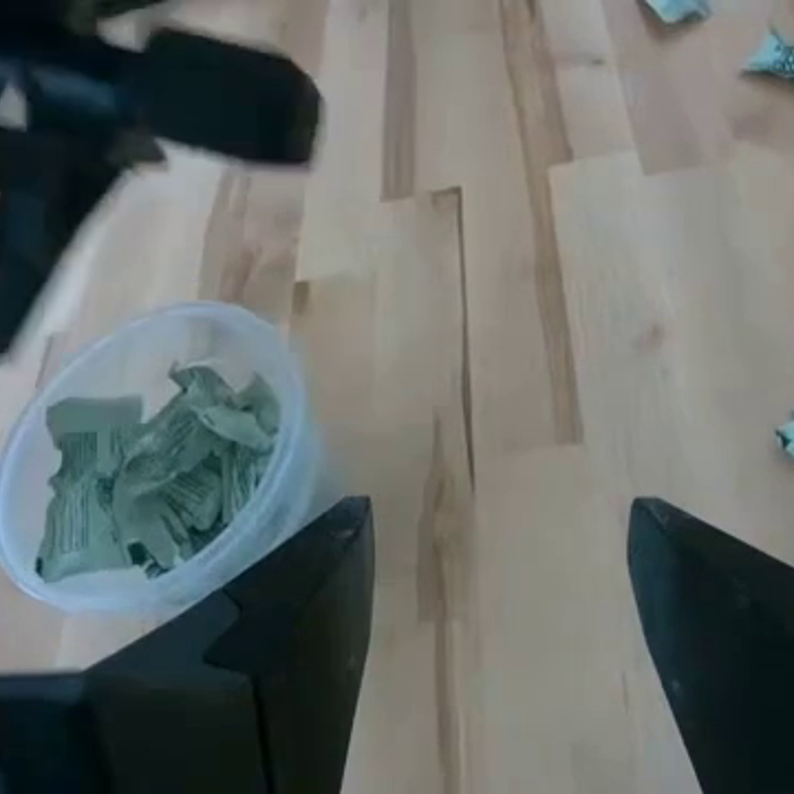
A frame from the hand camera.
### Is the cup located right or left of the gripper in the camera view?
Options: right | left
left

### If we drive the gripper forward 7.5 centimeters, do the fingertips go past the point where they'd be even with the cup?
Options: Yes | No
No

